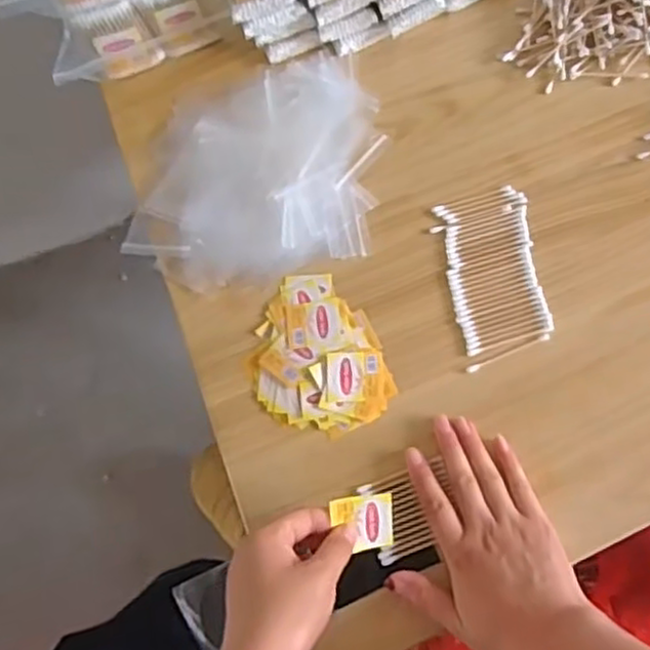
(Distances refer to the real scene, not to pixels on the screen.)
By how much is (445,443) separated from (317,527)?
110 mm

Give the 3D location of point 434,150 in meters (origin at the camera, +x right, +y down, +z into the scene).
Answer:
(0.103, -0.159, 0.634)

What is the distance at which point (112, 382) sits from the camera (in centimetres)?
119.0

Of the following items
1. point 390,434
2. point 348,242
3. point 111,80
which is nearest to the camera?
point 390,434

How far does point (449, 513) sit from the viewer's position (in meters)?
0.510

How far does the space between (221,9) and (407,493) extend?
0.469 metres

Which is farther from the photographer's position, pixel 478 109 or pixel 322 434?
pixel 478 109

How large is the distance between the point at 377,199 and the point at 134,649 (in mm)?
417

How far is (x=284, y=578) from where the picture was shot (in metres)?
0.446

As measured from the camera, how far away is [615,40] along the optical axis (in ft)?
2.023

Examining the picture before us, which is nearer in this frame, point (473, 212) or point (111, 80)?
point (473, 212)

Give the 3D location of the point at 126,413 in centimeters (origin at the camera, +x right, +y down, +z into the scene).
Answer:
(-28.2, 13.0, 118.4)

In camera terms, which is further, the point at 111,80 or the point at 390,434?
the point at 111,80

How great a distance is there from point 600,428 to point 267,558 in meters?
0.256

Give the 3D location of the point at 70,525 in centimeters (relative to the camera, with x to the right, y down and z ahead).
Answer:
(-35.4, 29.0, 117.5)

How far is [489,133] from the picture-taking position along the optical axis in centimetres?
62.9

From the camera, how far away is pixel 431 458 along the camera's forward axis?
1.758ft

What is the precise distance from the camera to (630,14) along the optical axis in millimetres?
611

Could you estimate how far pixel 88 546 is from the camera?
1.169 m

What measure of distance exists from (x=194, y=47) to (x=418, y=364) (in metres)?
0.389

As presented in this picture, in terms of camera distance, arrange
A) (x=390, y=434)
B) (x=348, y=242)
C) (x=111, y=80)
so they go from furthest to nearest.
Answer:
(x=111, y=80), (x=348, y=242), (x=390, y=434)

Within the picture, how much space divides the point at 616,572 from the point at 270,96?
0.630 metres

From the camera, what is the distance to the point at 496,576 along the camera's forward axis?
47.6 centimetres
